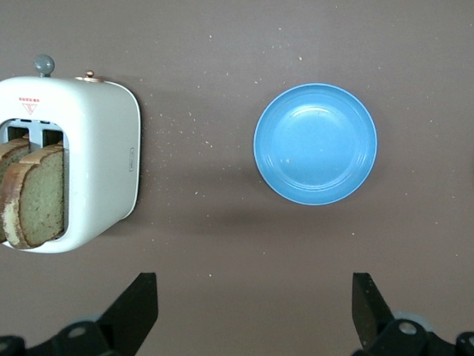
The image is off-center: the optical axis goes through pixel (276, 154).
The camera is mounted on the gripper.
- Suppose the fingertips of the gripper sit at the origin. Along the camera axes, x right, y down, z forward, where is the brown-crusted bread slice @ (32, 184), in cm?
= (-25.0, -3.0, 18.7)
- Locate the white toaster in 3D relative to the camera. Output x, y, z in cm, where the axes are x right, y down, z forward.
= (-23.0, -5.1, 40.6)
